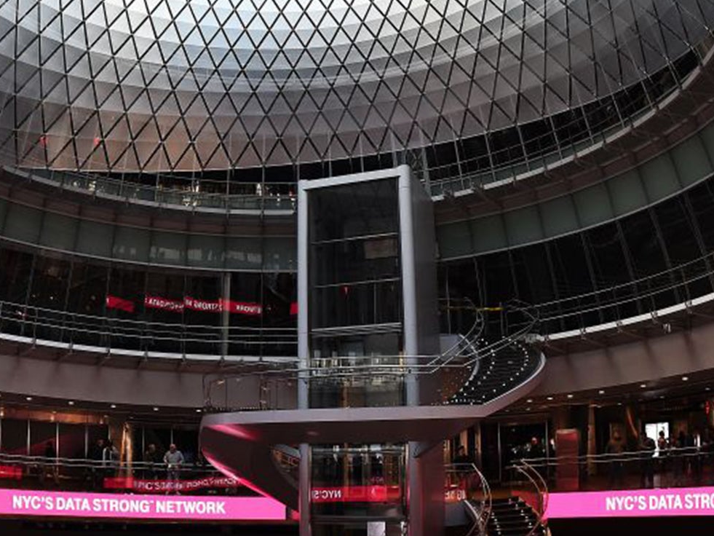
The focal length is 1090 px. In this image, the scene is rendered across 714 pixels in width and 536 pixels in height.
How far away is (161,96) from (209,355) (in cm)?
1216

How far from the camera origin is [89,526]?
43790 millimetres

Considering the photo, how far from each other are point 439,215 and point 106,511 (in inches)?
798

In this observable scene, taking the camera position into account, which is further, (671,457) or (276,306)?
(276,306)

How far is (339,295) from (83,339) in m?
15.6

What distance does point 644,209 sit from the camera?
4375cm

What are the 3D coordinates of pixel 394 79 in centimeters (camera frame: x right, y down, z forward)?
(156, -791, 4548)

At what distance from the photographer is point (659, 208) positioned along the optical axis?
43097 millimetres

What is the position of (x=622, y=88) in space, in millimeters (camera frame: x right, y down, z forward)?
(9887, -6689, 40426)

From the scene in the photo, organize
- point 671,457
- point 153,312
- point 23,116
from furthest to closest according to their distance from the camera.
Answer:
point 153,312, point 23,116, point 671,457

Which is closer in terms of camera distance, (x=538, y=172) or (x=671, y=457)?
(x=671, y=457)

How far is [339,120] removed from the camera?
4684 centimetres

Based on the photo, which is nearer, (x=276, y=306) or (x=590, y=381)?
(x=590, y=381)

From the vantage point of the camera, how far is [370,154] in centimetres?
4758

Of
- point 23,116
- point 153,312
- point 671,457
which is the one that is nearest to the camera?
point 671,457

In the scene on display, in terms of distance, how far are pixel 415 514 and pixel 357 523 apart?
79.1 inches

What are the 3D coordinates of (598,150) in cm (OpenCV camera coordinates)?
(979, -478, 4407)

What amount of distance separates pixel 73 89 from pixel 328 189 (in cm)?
1195

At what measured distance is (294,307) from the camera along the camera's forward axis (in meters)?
53.3

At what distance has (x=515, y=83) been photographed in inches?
1705

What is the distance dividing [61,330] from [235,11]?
16.2 meters

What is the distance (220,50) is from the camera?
45.5 m

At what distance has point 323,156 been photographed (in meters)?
47.4
